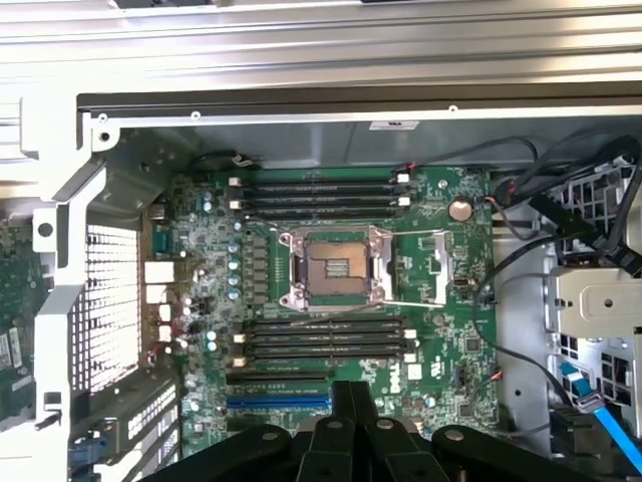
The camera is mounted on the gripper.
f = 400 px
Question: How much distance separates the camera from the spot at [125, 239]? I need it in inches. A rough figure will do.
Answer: 12 inches or so.

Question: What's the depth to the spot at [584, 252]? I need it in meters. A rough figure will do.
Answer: About 0.32 meters from the camera.

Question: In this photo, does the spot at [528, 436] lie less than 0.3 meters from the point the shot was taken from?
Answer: no

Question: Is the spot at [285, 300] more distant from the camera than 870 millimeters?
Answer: no

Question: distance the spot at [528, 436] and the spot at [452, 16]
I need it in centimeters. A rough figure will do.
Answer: Straight line: 40 centimeters.

